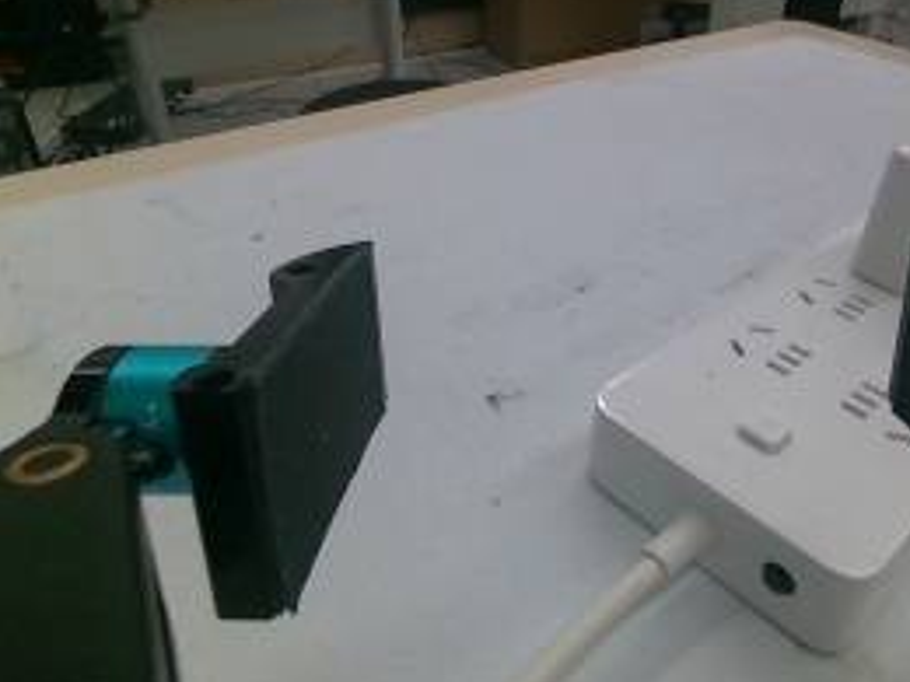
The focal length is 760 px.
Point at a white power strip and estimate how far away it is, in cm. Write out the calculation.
Pixel: (747, 431)
Edges: (706, 325), (884, 598)
Size in the image = √((884 - 706)² + (598 - 325)²) = 326 px
Physical size ≈ 9.5 cm
Distance = focal length × physical size / size in the image = 760 × 9.5 / 326 = 22.1 cm
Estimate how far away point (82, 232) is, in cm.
34.1
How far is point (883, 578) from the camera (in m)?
0.176
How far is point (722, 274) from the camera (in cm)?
33.2
